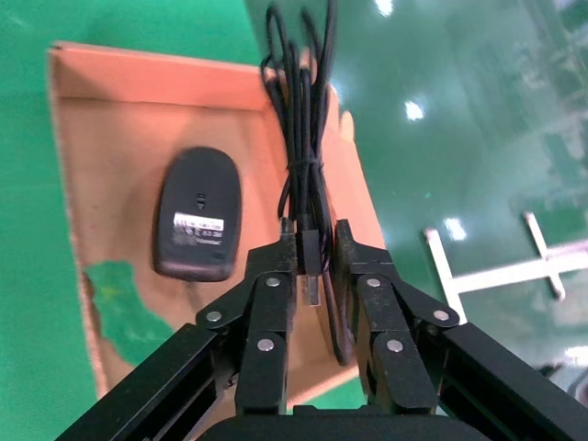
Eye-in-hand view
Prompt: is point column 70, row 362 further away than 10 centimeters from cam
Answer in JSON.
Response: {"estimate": true}

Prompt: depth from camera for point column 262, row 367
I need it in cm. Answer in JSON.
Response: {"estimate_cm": 8.1}

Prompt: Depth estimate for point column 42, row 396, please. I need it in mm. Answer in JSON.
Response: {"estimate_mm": 226}

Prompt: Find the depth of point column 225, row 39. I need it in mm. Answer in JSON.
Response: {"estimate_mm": 398}

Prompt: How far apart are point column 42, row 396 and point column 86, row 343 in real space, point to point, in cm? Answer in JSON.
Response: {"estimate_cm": 3.6}

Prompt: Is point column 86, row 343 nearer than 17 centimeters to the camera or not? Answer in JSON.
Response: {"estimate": false}

